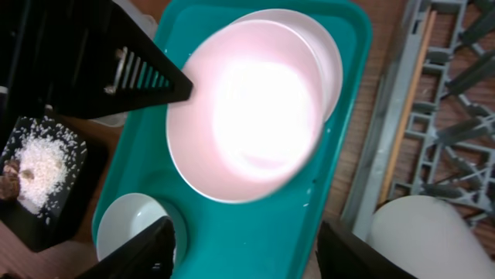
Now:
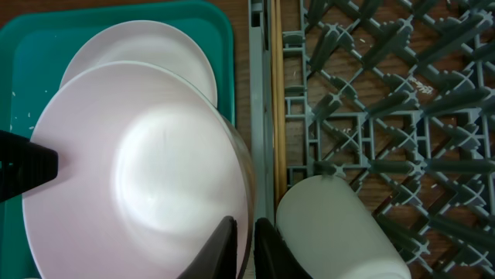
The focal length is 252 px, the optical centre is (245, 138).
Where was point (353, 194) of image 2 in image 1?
[467, 229]
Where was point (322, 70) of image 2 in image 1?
[461, 95]
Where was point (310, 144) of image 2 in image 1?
[423, 165]
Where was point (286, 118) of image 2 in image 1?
[404, 132]
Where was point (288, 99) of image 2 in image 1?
[412, 115]
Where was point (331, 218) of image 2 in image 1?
[438, 240]
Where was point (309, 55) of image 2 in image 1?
[452, 76]
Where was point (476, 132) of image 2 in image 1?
out of view
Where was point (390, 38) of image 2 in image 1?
out of view
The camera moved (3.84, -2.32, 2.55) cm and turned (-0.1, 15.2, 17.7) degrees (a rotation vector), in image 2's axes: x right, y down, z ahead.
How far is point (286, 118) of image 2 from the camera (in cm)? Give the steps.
Match in image 1: (404, 132)
Lens distortion: small
With the camera's turn undone = (404, 132) rotated by (0.1, -15.2, -17.7) degrees = (315, 99)
Disparity in x = 315 - 286 = 29 px
Pixels from centre = 315 - 245 = 70 px
Depth = (focal length × move right - pixels from centre × move ahead) / disparity = (252 × 3.84 - 70 × 2.55) / 29 = (967.68 - 178.5) / 29 = 789.18 / 29 = 27.2 cm
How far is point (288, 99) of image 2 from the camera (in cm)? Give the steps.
Match in image 1: (412, 115)
Lens distortion: small
With the camera's turn undone = (412, 115) rotated by (0.1, -15.2, -17.7) degrees = (317, 83)
Disparity in x = 317 - 288 = 29 px
Pixels from centre = 317 - 245 = 72 px
Depth = (focal length × move right - pixels from centre × move ahead) / disparity = (252 × 3.84 - 72 × 2.55) / 29 = (967.68 - 183.6) / 29 = 784.08 / 29 = 27.0 cm
